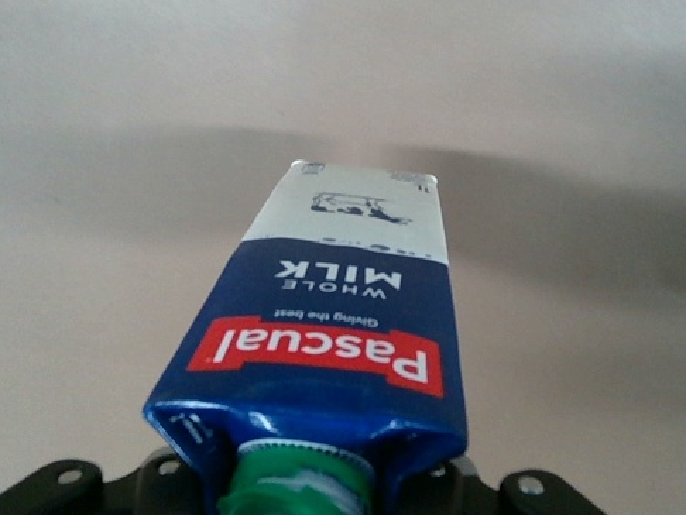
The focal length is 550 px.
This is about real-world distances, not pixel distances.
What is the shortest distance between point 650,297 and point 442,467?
38.2 centimetres

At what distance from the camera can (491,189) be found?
408 mm

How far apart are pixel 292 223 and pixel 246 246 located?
2.3 centimetres

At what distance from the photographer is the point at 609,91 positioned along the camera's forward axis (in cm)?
37.1

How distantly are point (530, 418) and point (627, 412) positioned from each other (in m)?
0.083

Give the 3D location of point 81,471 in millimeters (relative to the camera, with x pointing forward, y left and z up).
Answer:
(115, 54, -44)

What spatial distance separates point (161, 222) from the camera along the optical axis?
1.482ft

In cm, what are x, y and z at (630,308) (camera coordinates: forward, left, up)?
(43.3, -23.0, -4.1)

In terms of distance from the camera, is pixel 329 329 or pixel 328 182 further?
pixel 328 182

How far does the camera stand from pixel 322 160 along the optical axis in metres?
0.415

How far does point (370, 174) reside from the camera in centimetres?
24.4

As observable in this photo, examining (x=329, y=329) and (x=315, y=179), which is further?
(x=315, y=179)

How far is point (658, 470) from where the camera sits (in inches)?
19.35

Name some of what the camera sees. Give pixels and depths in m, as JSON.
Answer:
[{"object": "carton", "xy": [323, 330], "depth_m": 0.135}]

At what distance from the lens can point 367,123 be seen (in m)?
0.400

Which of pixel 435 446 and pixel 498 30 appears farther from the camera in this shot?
pixel 498 30

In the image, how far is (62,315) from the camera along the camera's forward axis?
0.500 metres
